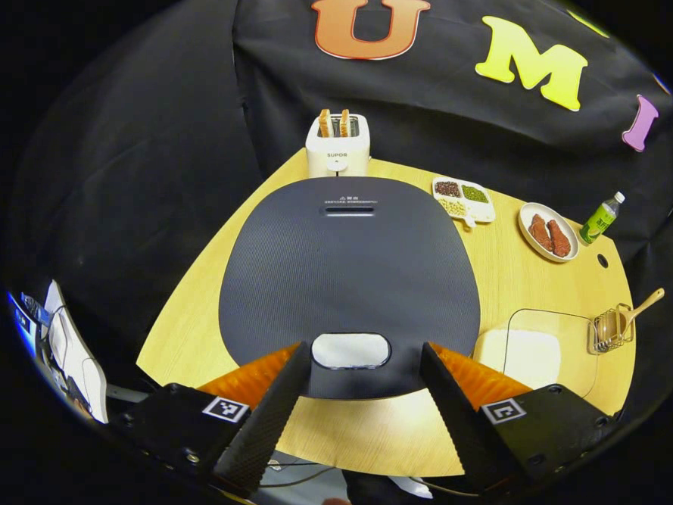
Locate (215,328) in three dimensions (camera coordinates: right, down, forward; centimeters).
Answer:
(-19.4, 13.3, 32.9)

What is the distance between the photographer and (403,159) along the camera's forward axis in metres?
0.648

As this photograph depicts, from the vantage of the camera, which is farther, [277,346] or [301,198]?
[301,198]

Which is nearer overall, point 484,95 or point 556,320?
point 556,320

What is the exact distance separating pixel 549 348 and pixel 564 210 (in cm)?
61.5

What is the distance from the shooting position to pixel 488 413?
0.184 ft

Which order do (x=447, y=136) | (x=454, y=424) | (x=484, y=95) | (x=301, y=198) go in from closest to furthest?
(x=454, y=424)
(x=301, y=198)
(x=484, y=95)
(x=447, y=136)

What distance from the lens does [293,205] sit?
0.221 meters

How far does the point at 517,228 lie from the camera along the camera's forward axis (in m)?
0.429

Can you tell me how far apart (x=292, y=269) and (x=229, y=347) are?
8.5 cm

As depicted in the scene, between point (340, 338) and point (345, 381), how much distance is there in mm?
35

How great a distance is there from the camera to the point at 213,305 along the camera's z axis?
0.355 m

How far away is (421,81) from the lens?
439mm

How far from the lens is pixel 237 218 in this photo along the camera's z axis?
472 mm

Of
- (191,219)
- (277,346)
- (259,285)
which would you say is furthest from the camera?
(191,219)

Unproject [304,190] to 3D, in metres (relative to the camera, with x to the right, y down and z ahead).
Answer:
(-0.033, -0.070, 0.233)

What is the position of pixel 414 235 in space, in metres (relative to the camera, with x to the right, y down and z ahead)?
(0.065, -0.016, 0.195)

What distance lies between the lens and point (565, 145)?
38.4 cm

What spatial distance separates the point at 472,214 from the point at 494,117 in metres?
0.345

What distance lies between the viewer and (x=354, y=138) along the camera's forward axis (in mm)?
375

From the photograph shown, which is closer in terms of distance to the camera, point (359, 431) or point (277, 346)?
point (277, 346)

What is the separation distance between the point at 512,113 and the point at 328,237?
65.1 centimetres

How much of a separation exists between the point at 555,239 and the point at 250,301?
0.599m
